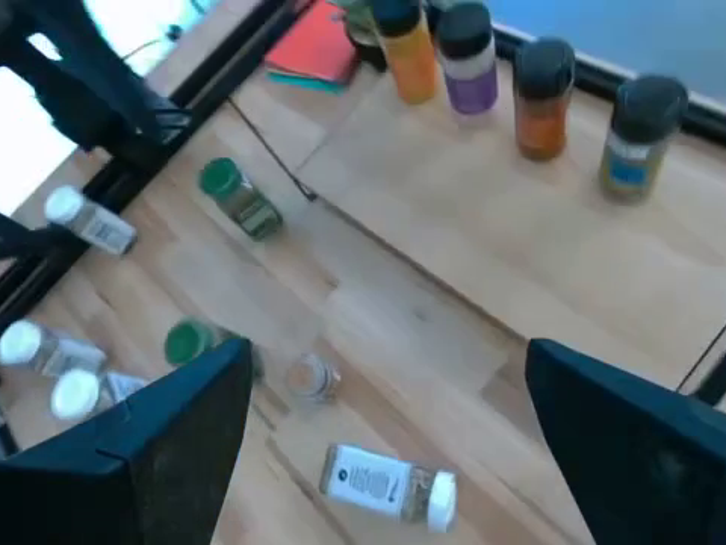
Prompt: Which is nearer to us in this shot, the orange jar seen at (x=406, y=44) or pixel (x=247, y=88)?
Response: the orange jar seen at (x=406, y=44)

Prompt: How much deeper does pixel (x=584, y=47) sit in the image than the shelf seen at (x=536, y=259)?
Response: 105.6 centimetres

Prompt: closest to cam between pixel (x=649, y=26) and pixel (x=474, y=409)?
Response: pixel (x=474, y=409)

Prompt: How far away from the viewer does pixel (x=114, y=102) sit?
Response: 20.5 centimetres

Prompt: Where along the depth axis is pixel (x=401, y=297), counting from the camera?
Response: 49.6 centimetres

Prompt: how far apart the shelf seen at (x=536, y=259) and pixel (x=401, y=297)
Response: 13.6 centimetres

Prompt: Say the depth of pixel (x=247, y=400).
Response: 10.2 centimetres

